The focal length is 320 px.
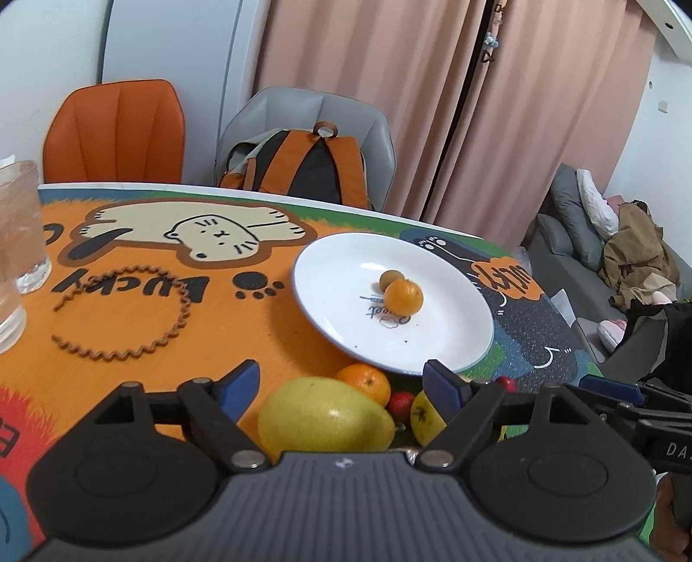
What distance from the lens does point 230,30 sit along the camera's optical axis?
0.726 meters

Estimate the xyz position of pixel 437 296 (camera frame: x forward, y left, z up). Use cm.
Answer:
(36.0, -10.9, -1.0)

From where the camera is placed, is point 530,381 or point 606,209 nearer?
point 530,381

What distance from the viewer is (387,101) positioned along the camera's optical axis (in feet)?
4.426

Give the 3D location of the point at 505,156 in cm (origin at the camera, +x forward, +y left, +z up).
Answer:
(154.6, -92.7, 74.7)

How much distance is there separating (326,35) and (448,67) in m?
0.595

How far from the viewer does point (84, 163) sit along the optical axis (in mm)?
698

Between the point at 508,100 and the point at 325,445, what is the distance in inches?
71.71

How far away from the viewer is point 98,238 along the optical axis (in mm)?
319

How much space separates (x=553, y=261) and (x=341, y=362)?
75.48 inches

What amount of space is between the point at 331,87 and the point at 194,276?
4.454ft

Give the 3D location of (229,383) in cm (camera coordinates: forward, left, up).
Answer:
(11.1, 4.2, -3.5)

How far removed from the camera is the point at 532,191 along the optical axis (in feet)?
5.675

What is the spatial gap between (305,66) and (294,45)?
0.400 ft

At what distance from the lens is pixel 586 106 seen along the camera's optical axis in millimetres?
1351

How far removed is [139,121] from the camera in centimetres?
75.2

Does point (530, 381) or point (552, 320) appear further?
point (552, 320)

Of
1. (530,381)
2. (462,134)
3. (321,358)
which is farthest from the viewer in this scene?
(462,134)

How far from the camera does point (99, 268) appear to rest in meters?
0.281

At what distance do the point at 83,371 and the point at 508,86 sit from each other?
6.224ft

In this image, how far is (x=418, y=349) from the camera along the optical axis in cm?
29.7

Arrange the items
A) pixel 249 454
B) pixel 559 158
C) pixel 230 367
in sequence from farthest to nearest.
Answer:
pixel 559 158 > pixel 230 367 > pixel 249 454

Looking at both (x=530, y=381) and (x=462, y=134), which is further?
(x=462, y=134)
